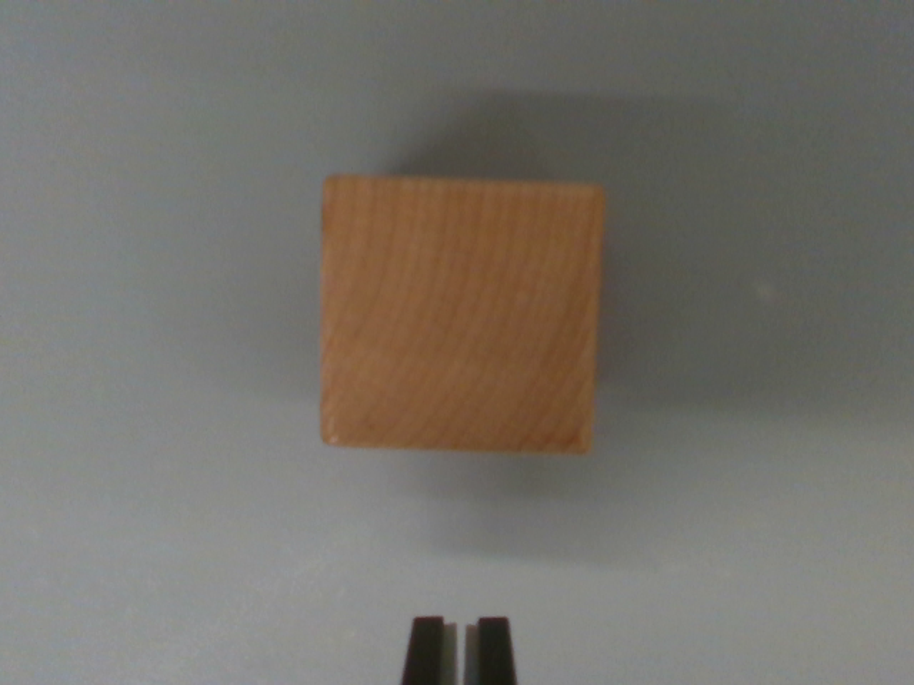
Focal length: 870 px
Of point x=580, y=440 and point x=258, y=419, point x=258, y=419 is lower.
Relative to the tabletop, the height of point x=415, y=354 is 0.04 meters.
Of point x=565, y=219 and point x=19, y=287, point x=19, y=287 is lower.
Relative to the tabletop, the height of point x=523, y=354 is 0.04 meters.
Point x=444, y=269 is 0.04 meters above the tabletop.
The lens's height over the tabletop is 0.18 meters.
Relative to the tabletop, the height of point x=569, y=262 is 0.04 meters.
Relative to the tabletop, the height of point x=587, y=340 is 0.04 meters.
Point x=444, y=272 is 0.04 meters above the tabletop.
